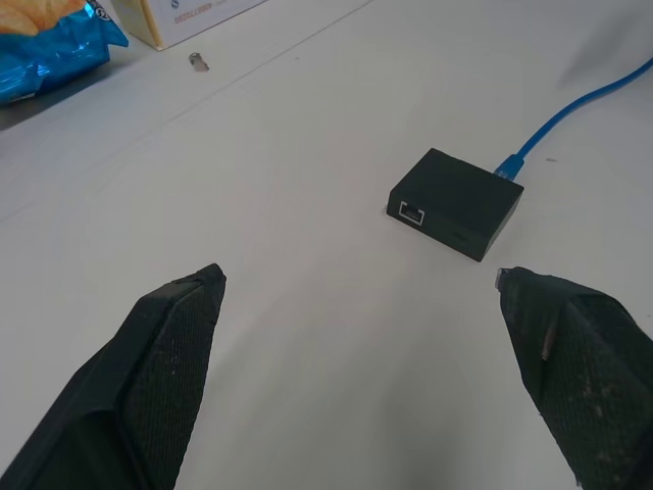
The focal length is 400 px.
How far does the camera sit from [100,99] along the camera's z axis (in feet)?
0.988

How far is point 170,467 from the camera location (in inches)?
2.72

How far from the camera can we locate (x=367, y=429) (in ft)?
0.467

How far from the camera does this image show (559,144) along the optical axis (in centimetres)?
24.2

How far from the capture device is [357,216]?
219mm

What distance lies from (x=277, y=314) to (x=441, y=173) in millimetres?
111

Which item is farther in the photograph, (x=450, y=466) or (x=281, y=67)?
(x=281, y=67)

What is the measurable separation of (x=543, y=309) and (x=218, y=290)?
7.3 centimetres

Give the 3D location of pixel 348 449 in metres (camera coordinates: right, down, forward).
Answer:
(0.008, 0.070, 0.138)

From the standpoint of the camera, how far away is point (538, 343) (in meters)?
0.081

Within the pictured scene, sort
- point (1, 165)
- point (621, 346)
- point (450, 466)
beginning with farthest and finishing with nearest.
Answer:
point (1, 165) > point (450, 466) > point (621, 346)

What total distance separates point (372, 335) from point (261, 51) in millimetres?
266

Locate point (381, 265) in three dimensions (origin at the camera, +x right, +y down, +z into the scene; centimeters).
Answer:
(2.7, 0.9, 19.8)

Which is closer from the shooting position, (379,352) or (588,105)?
(379,352)

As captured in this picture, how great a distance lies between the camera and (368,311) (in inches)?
7.13

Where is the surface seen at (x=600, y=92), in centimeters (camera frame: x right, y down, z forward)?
(18.6, -10.5, 27.0)

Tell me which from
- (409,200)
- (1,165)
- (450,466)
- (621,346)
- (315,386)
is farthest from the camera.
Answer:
(1,165)

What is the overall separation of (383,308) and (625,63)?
0.278 m

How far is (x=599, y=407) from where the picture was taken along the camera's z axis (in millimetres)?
65

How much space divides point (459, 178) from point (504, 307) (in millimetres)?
124

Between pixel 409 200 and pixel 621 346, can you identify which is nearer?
pixel 621 346

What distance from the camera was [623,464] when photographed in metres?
0.060
